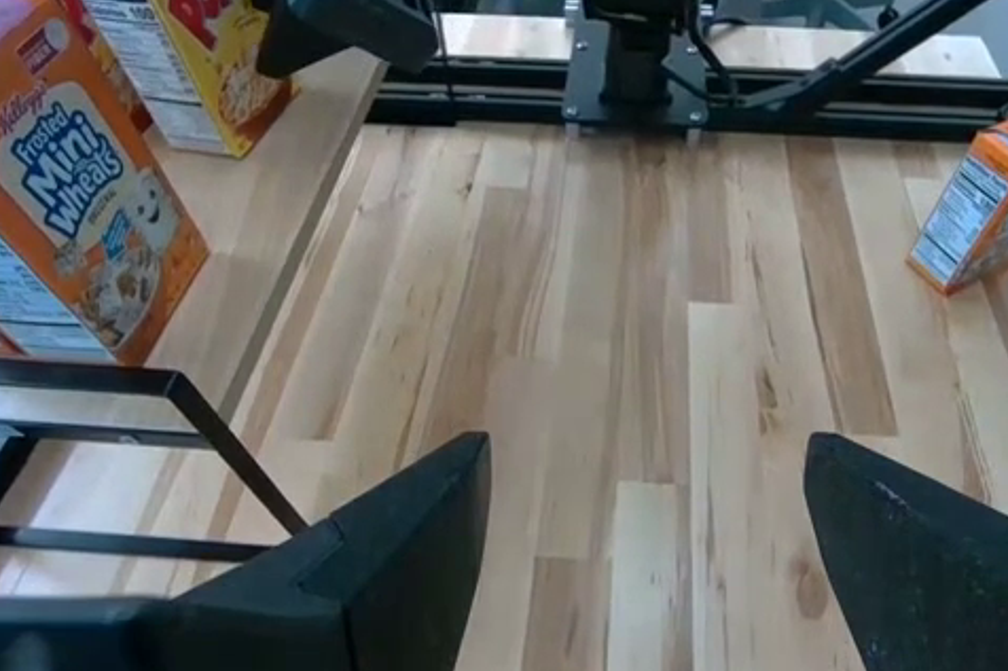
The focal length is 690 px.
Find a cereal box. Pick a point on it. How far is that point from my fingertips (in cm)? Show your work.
Where the fingertips would meet: pixel (659, 466), depth ≈ 11.0 cm
Cereal box: pixel (178, 20), depth ≈ 30.5 cm
Forward = object depth − fingertip depth = 30.5 − 11.0 = 19.5 cm
Right of the fingertips ≈ -19.8 cm
Down from the fingertips ≈ -16.6 cm
Distance = √(forward² + right² + down²) = √(19.5² + (-19.8)² + (-16.6)²) = 32.4 cm
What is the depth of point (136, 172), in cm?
27.0
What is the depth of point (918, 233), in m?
0.545
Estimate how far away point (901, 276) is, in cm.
51.6
